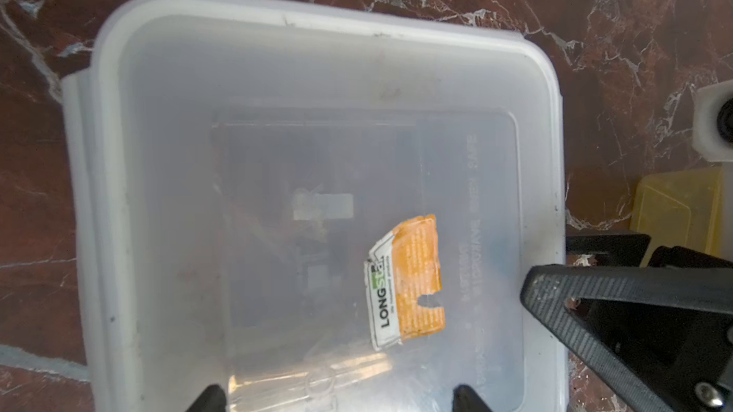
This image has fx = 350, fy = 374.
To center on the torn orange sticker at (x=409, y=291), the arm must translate right.
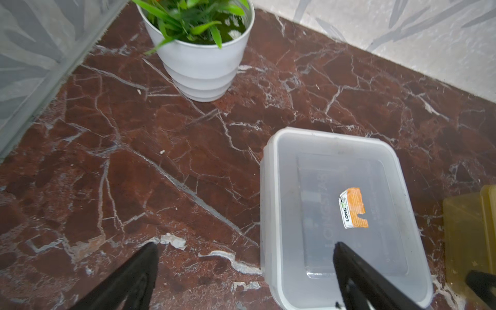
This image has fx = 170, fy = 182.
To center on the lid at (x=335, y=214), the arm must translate right.
